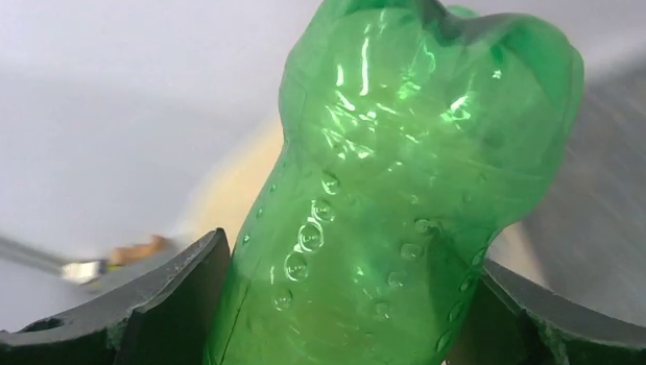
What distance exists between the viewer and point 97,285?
0.911 meters

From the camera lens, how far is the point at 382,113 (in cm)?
9.1

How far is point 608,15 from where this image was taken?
1.560ft

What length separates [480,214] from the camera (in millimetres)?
93

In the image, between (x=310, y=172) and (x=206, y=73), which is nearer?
(x=310, y=172)

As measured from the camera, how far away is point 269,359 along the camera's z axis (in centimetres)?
9.7

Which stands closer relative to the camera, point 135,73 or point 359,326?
point 359,326

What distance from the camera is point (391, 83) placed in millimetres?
90

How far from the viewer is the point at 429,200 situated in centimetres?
9.1

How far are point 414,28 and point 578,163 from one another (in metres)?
0.466

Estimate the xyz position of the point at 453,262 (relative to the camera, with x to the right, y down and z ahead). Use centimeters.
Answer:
(2.8, 1.7, 9.6)

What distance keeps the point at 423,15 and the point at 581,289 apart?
421 mm

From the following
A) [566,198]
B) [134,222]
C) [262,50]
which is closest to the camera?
[566,198]

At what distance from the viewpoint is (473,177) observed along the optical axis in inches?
3.51

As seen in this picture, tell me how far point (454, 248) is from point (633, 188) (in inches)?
17.38

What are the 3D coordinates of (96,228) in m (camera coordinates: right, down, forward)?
(-0.412, 0.085, 0.828)
